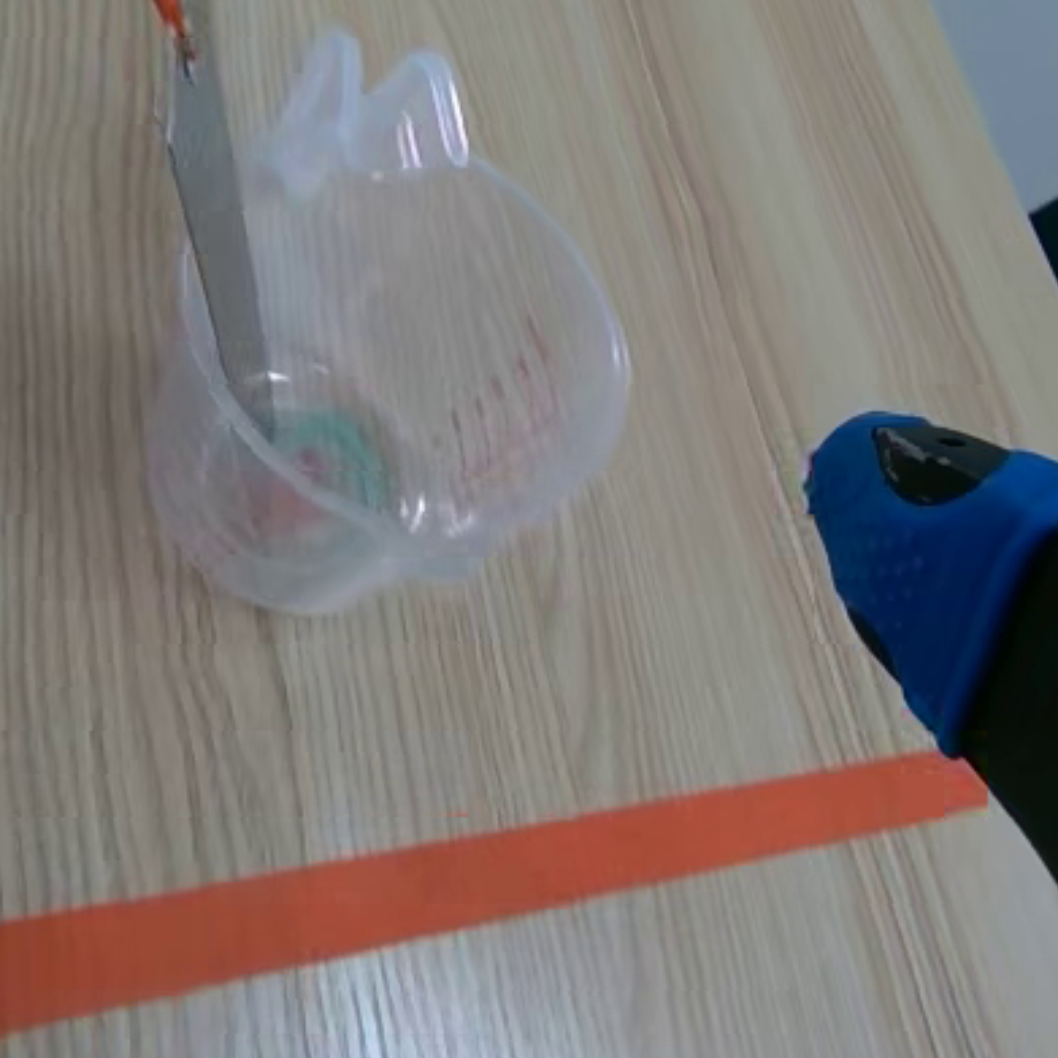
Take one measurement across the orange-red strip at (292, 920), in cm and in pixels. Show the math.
Physical size ~ 1.9 cm
Opposite edges: (284, 873), (301, 963)
Size in pixels = sqrt((301 - 284)**2 + (963 - 873)**2) = 92 px
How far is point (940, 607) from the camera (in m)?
0.094
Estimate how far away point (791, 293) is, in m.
0.408
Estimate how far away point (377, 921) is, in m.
0.243
